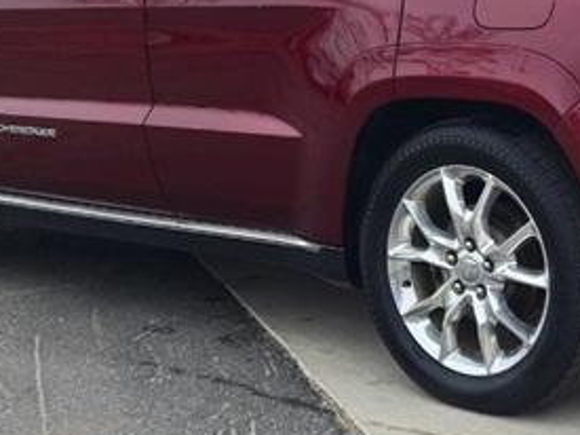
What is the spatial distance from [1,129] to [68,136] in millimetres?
367

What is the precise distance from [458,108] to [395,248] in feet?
1.53

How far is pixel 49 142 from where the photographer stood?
17.9 feet

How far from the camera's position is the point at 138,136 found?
512 cm

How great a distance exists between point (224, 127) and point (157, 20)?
0.44 metres

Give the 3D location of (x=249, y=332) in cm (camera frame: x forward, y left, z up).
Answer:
(534, 14, -40)

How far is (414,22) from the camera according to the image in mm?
4253

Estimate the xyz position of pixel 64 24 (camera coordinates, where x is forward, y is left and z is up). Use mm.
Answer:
(5293, 780, 670)

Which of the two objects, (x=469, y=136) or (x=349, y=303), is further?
(x=349, y=303)

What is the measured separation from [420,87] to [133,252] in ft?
8.41

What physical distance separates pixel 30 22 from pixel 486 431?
225 centimetres

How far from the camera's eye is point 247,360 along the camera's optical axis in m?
5.05

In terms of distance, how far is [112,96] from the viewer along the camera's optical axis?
17.0ft

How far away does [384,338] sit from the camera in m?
4.62

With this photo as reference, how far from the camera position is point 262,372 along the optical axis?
16.1ft

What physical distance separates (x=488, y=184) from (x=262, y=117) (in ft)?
2.82

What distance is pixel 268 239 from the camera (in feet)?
16.0

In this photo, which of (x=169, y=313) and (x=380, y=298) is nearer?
(x=380, y=298)

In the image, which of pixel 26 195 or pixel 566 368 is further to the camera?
pixel 26 195

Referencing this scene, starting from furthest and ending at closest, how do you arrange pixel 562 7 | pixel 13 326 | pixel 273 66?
pixel 13 326
pixel 273 66
pixel 562 7

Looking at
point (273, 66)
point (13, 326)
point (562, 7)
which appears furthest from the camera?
point (13, 326)

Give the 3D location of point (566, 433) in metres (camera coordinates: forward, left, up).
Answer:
(4.27, -0.78, -0.61)

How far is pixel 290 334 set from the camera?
529 centimetres
